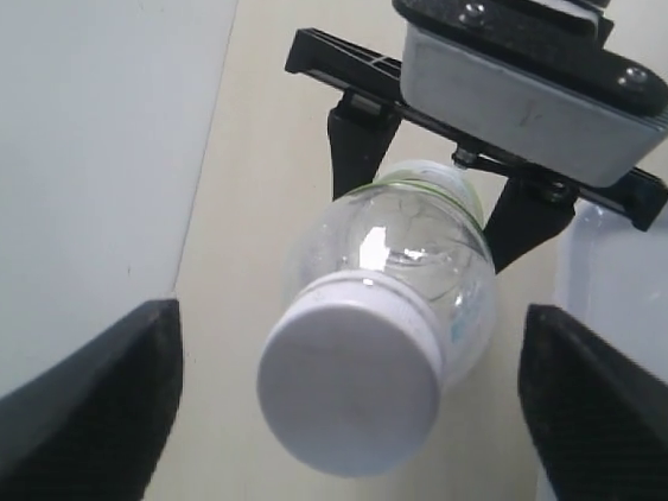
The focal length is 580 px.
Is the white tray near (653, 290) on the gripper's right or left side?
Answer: right
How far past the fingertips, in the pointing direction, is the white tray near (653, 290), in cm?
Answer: 16.4
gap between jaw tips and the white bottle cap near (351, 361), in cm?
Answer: 1.4
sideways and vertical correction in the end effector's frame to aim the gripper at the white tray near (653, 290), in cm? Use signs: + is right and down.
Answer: 15.2, 8.2
